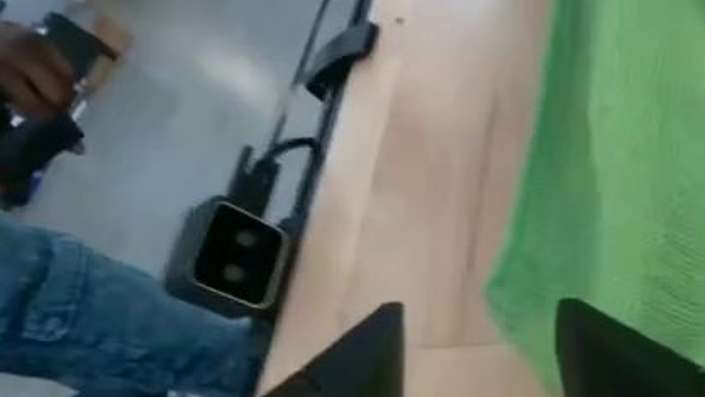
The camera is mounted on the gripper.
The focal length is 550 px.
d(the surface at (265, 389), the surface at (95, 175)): 3.98 metres
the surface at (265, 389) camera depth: 0.26 metres
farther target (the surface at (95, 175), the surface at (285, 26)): the surface at (95, 175)
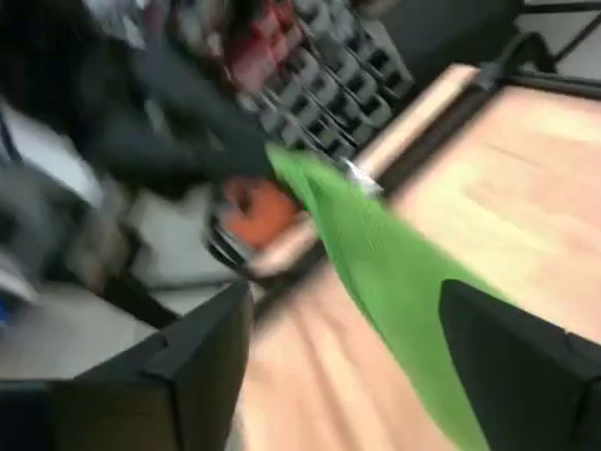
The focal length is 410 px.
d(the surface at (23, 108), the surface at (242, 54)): 2.15 metres
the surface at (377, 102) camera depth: 2.34 metres
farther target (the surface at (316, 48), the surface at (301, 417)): the surface at (316, 48)
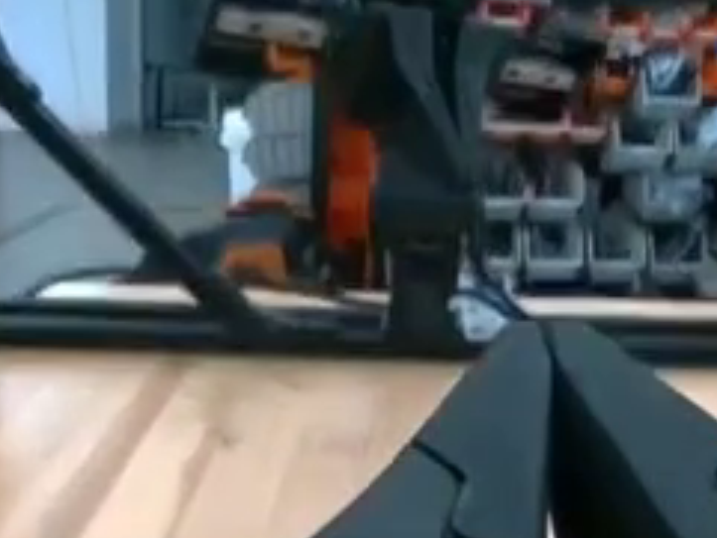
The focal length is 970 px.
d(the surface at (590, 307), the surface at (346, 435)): 0.35 metres
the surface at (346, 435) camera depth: 0.63 metres
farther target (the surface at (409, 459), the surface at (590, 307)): the surface at (590, 307)
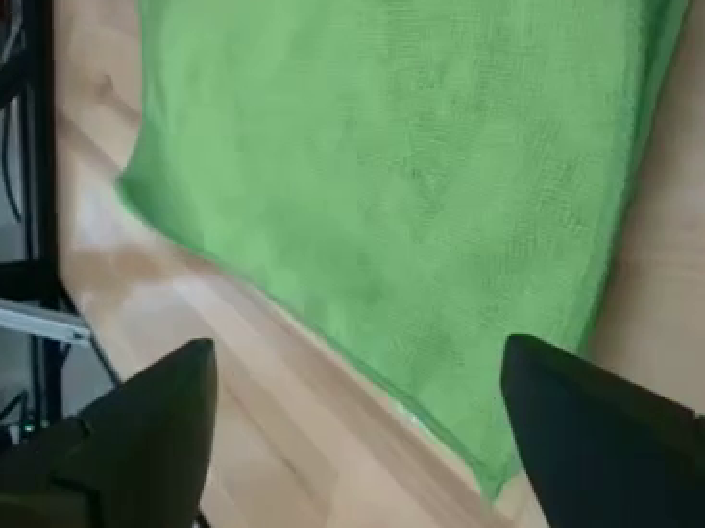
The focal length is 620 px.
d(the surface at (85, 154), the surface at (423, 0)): 0.40 metres
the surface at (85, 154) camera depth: 0.51 metres
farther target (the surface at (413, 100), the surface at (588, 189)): the surface at (413, 100)
